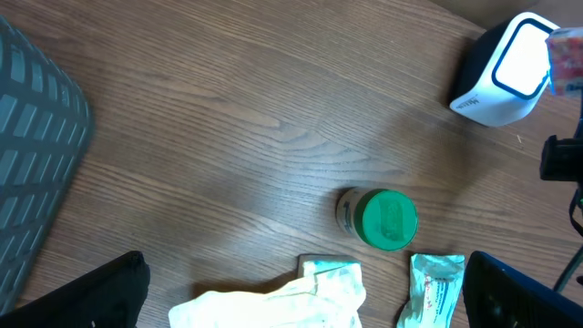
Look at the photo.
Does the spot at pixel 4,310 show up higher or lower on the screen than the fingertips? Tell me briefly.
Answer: The spot at pixel 4,310 is lower in the camera image.
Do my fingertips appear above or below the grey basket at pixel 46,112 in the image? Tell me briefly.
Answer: In the image, the fingertips are below the grey basket at pixel 46,112.
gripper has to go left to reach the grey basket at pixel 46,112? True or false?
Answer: true
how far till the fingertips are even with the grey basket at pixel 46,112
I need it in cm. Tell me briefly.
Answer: Approximately 14.5 cm.
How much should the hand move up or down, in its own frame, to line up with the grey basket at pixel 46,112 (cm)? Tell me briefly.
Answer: Approximately 1.0 cm up.
